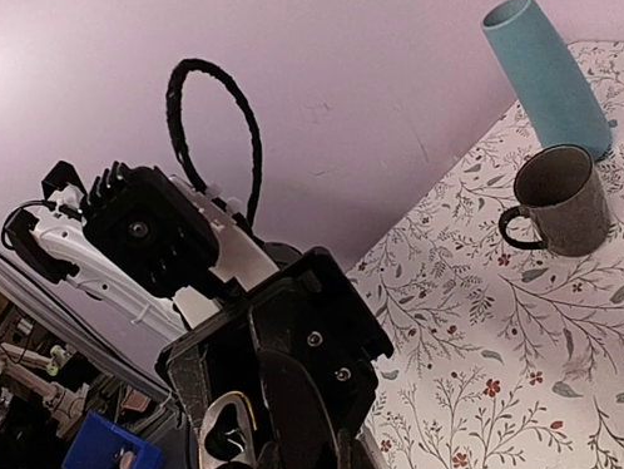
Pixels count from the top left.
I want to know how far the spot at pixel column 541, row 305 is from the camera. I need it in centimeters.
Roughly 39.4 cm.
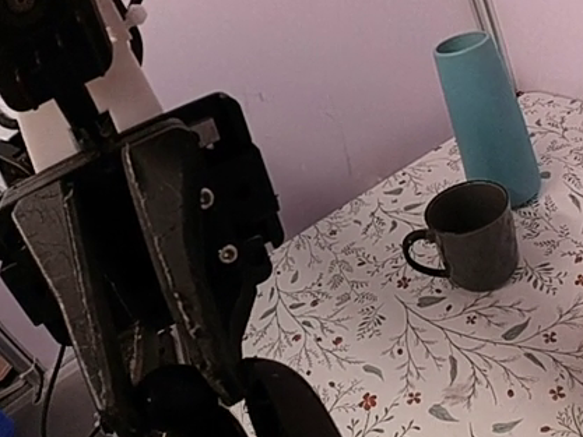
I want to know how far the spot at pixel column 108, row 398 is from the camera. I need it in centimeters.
Roughly 8.7 cm.
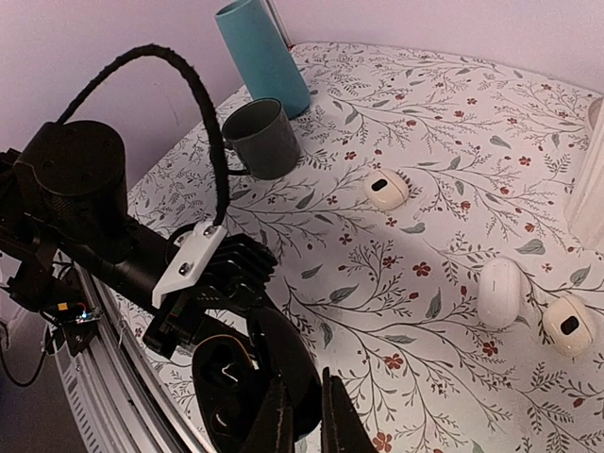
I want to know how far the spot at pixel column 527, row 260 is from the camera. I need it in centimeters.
Roughly 26.5 cm.
